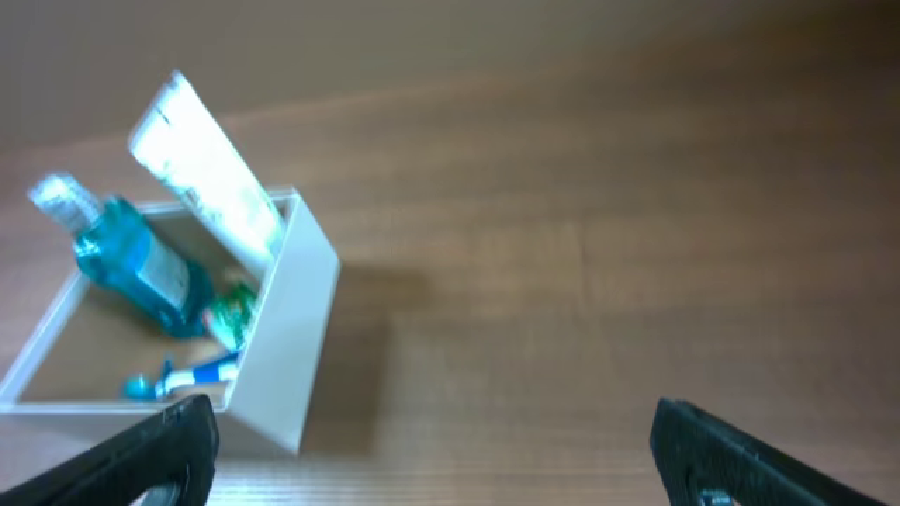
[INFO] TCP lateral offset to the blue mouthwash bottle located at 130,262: left 25.3 cm
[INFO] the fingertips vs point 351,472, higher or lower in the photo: higher
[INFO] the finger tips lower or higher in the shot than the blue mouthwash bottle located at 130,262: lower
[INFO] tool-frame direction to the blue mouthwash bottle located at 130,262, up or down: down
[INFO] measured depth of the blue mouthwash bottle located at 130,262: 36.1 cm
